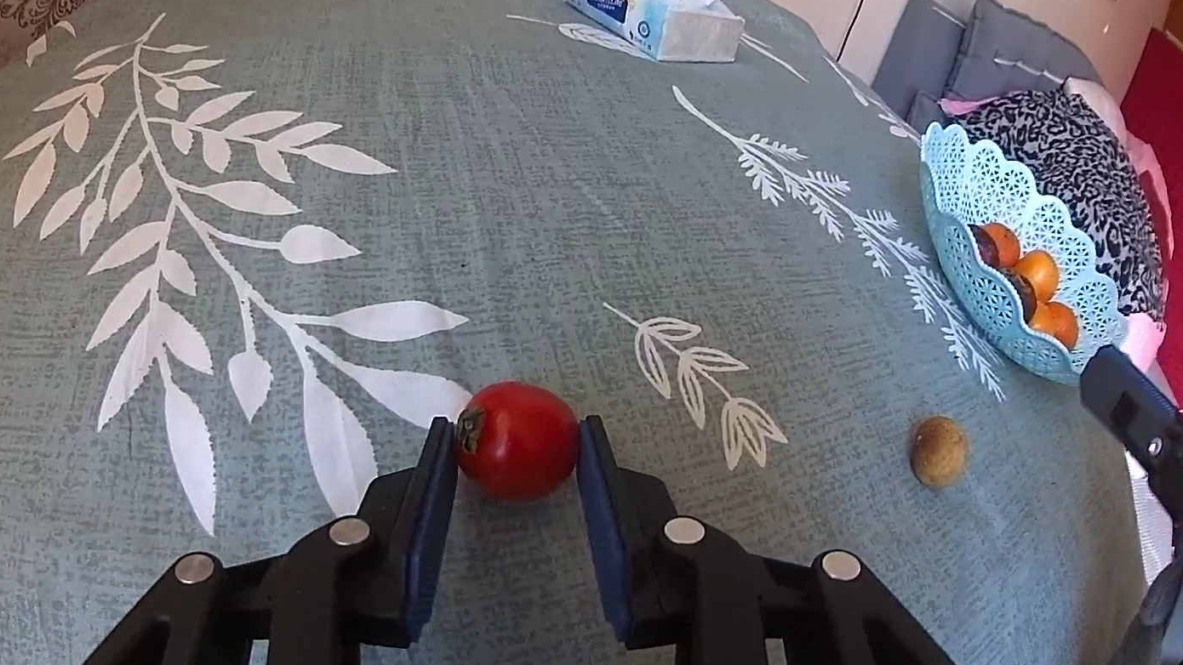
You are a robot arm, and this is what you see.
### Which way would a fan aimed from the brown fruit at (940,450) at the small red fruit at (518,452) push the air, left or right as seen by the camera?
left

### Trading the positions of the small red fruit at (518,452) and the brown fruit at (940,450), which of them, the small red fruit at (518,452) or the brown fruit at (940,450), moves to the right?
the small red fruit

